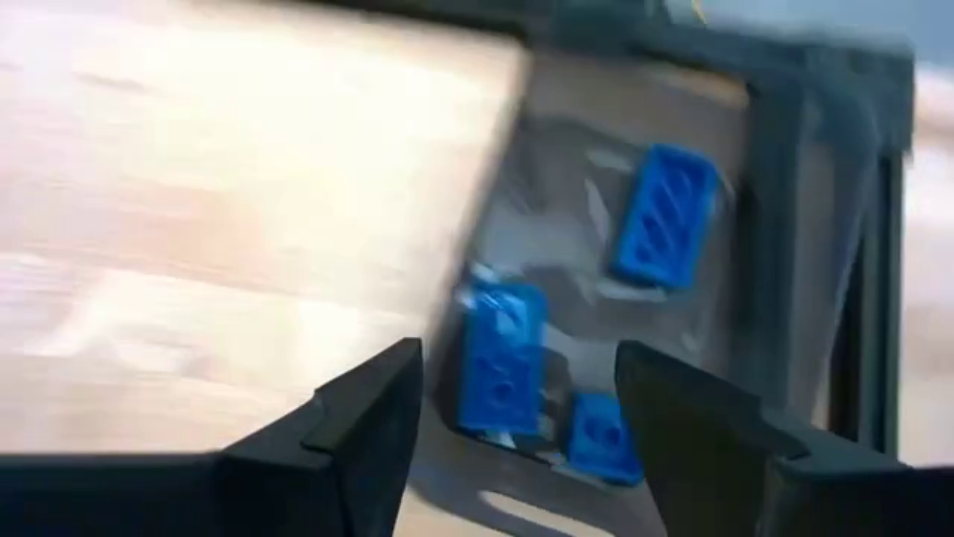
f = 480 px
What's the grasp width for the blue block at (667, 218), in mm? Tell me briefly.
About 36 mm.
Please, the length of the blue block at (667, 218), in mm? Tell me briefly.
Maybe 66 mm.
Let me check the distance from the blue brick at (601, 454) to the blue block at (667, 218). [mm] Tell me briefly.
Estimated: 113 mm.
